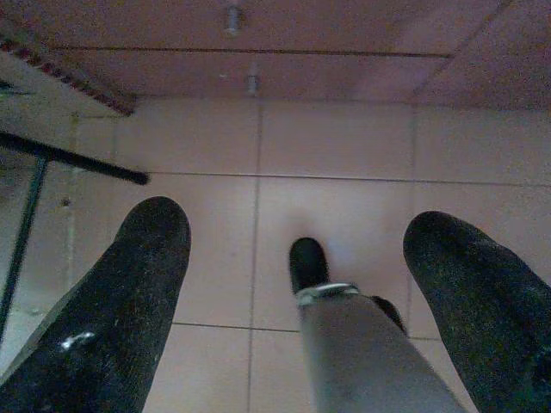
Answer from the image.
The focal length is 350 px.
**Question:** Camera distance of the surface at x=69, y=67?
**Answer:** Approx. 0.524 m

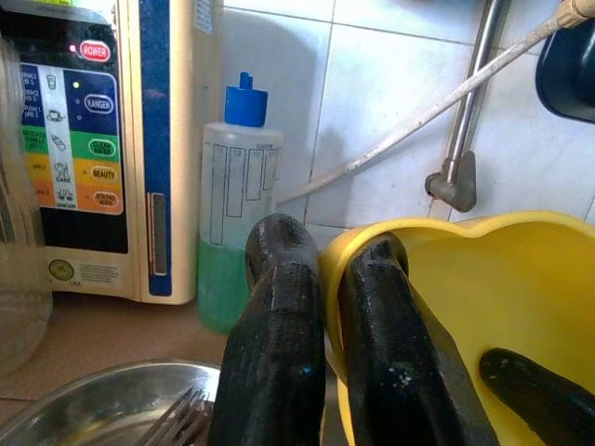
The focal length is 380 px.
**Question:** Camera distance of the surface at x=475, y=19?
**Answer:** Approx. 0.426 m

